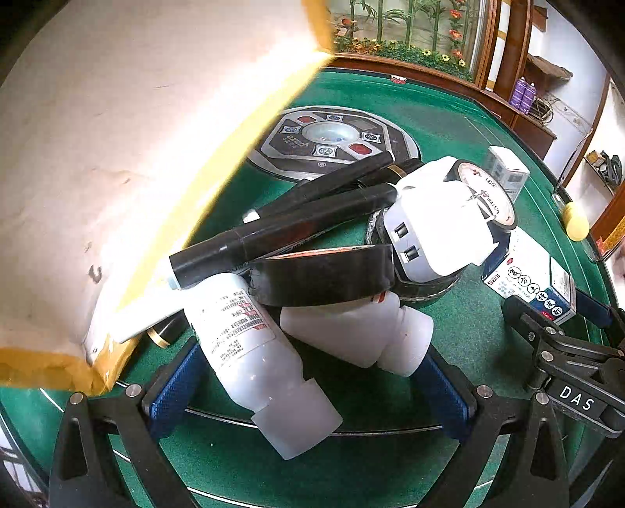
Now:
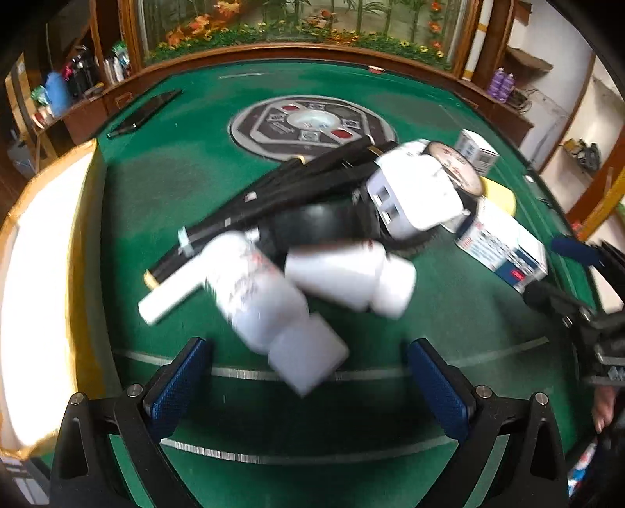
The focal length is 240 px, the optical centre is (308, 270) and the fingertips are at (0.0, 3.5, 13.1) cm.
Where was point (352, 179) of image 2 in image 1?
[367, 201]
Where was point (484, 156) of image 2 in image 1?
[513, 175]
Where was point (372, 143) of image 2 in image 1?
[393, 160]
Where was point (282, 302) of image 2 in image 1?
[270, 364]
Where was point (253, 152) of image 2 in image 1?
[262, 168]
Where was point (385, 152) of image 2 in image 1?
[407, 172]
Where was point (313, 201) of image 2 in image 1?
[320, 231]
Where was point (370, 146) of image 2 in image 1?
[390, 164]
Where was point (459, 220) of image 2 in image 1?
[487, 254]
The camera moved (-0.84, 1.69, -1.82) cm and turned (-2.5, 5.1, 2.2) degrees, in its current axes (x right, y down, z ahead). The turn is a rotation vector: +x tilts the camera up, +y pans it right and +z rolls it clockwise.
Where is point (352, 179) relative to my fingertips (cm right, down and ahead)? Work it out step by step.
In image 1: (367, 201)
Lens distortion: too large to triangulate
Estimated depth ≈ 15.3 cm
Right of the camera ≈ 3.0 cm
Down from the camera ≈ -6.1 cm
From the fingertips = (right, down, depth) - fingertips = (3.0, -6.1, 15.3) - (0.0, 3.5, 13.1) = (3.0, -9.6, 2.2) cm
If I closed now, would that point be between the fingertips? no
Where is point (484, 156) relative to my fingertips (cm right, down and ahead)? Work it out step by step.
In image 1: (513, 175)
Lens distortion: too large to triangulate
Estimated depth ≈ 17.5 cm
Right of the camera ≈ 18.0 cm
Down from the camera ≈ -11.6 cm
From the fingertips = (right, down, depth) - fingertips = (18.0, -11.6, 17.5) - (0.0, 3.5, 13.1) = (18.0, -15.1, 4.4) cm
If I closed now, would that point be between the fingertips? no
